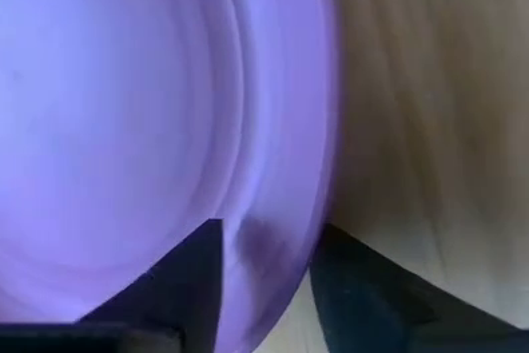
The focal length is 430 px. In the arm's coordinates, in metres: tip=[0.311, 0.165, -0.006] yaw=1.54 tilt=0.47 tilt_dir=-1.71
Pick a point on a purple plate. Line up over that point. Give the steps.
Purple plate: pixel (71, 71)
Going straight down, the gripper lands at: (272, 239)
Gap right in the picture: about -0.057 m
Gap up in the picture: about 0.040 m
Picture right, in the arm's axes = (cos(yaw), sin(yaw)) = (cos(1.54), sin(1.54)) = (0.031, 1.000)
Picture up, in the arm's axes = (-sin(yaw), cos(yaw)) = (-1.000, 0.031)
Move = gap right * picture right + gap up * picture up = -0.057 * (0.031, 1.000) + 0.040 * (-1.000, 0.031) = (-0.042, -0.056) m
Goal = tip + move = (0.311, 0.165) + (-0.042, -0.056) = (0.269, 0.109) m
Distance to move = sqrt((-0.042)^2 + (-0.056)^2) = 0.070 m
Already lined up (within 0.02 m)? 0.070 >= 0.02, so no
